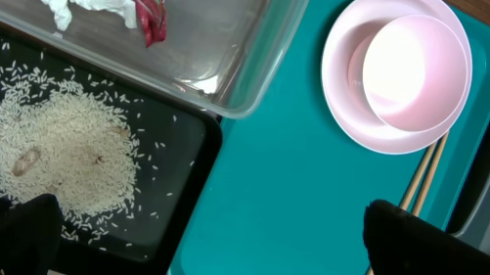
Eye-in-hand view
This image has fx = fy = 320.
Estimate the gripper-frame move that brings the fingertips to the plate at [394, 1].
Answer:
20.1 cm right, then 1.6 cm up, then 29.3 cm forward
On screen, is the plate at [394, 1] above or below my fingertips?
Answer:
above
